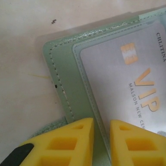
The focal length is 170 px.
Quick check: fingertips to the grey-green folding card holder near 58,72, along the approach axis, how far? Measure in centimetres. 0.9 cm.
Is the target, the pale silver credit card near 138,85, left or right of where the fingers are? Right.
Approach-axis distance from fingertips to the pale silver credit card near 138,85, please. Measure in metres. 0.015 m.
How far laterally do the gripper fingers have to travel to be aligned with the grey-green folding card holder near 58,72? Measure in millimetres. 23 mm left.
